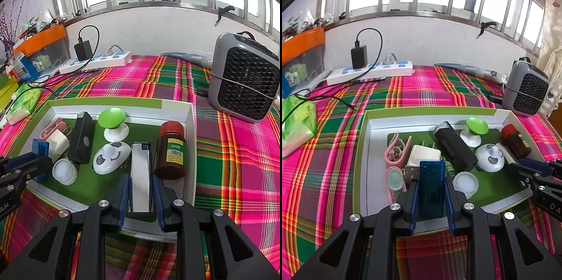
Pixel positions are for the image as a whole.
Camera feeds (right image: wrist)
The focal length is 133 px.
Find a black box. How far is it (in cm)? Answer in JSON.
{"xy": [455, 147], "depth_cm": 14.5}
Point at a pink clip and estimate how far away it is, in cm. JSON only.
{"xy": [396, 151], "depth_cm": 14.9}
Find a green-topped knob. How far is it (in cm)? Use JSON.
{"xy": [476, 130], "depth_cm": 16.1}
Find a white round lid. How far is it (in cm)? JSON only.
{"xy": [465, 183], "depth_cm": 12.5}
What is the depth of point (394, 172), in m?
0.12
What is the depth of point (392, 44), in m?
0.41
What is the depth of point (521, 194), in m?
0.14
